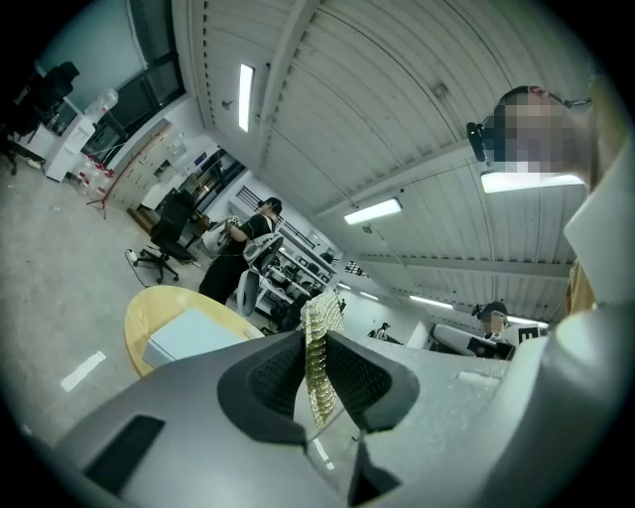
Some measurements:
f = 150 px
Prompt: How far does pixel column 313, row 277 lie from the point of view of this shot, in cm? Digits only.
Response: 372

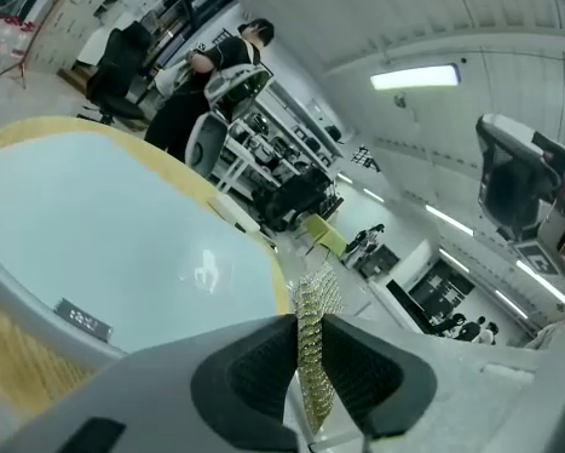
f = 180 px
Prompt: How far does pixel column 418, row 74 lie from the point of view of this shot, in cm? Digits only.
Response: 120

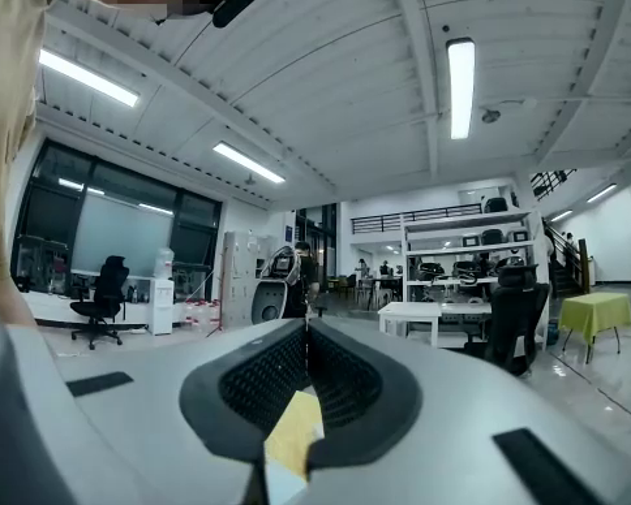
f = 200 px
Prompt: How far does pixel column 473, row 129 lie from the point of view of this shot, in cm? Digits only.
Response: 190

